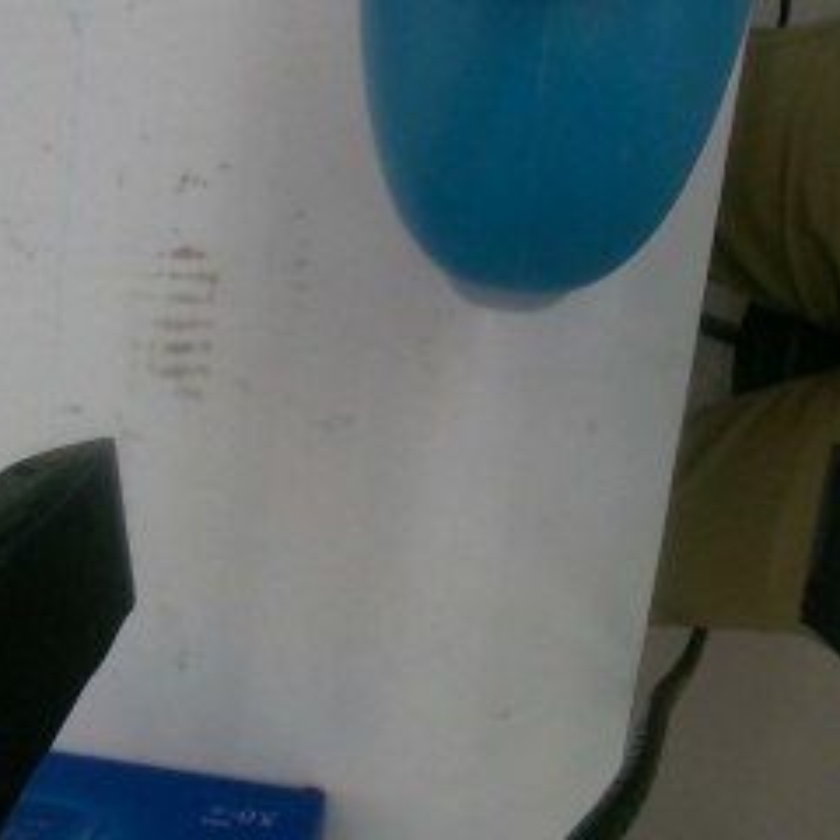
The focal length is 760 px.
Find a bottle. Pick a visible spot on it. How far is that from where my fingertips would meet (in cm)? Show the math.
Where the fingertips would meet: pixel (454, 471), depth ≈ 11.4 cm
Bottle: pixel (547, 141), depth ≈ 10.3 cm
Forward = object depth - fingertip depth = 10.3 - 11.4 = -1.1 cm
Right of the fingertips ≈ 1.2 cm
Down from the fingertips ≈ -4.5 cm
Distance = √(forward² + right² + down²) = √((-1.1)² + 1.2² + (-4.5)²) = 4.8 cm
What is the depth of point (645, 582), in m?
0.36
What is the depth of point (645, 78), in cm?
9.8
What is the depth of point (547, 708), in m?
0.37
